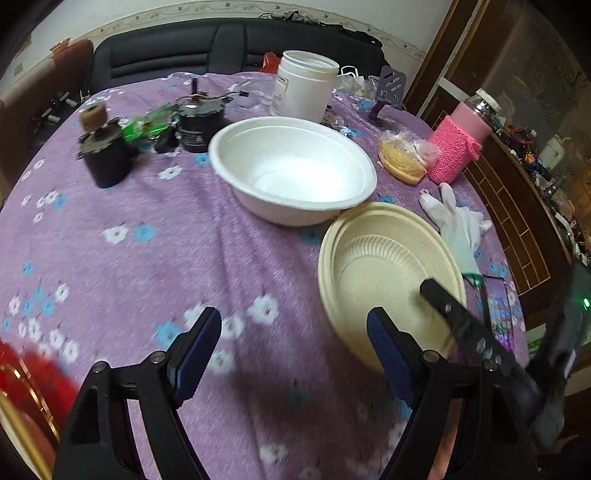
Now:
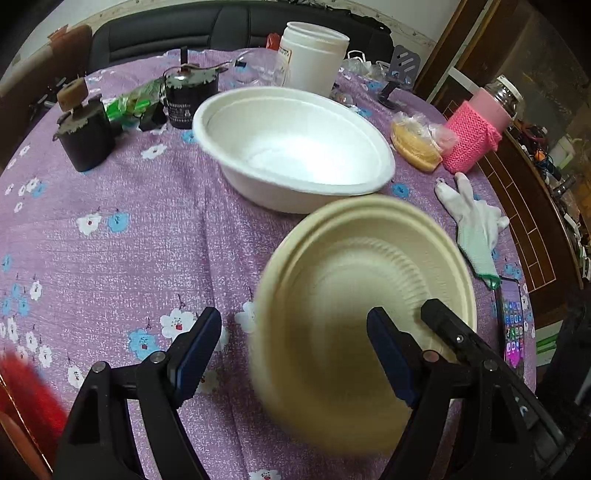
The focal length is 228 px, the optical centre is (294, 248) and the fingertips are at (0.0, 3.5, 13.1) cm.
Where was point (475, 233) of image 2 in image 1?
[457, 237]
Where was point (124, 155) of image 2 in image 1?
[142, 175]
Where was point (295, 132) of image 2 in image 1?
[293, 155]
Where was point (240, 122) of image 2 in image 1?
[247, 149]
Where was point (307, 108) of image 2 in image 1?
[304, 133]
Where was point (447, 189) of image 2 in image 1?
[430, 199]
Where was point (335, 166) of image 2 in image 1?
[328, 184]
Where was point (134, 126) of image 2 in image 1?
[149, 148]
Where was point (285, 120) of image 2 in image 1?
[285, 145]
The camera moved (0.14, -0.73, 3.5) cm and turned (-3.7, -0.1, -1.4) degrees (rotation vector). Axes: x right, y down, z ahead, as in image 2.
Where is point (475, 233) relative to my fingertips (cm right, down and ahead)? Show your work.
In image 1: (457, 237)
Lens distortion: too large to triangulate
Estimated depth ≈ 20.5 cm
Right of the camera ≈ 21.3 cm
Down from the camera ≈ -1.7 cm
Offset = (right, down, depth) - fingertips = (21.3, -1.7, 20.5) - (0.0, 3.5, 13.1) = (21.3, -5.2, 7.4) cm
Would closing now pinch that exact spot? no
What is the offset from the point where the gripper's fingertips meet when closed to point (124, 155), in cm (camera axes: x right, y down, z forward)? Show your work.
In image 1: (142, 175)
Lens distortion: too large to triangulate
Estimated depth ≈ 16.4 cm
Right of the camera ≈ -16.9 cm
Down from the camera ≈ -9.2 cm
Offset = (right, down, depth) - fingertips = (-16.9, -9.2, 16.4) - (0.0, 3.5, 13.1) = (-16.9, -12.7, 3.3) cm
Would closing now pinch that exact spot? no
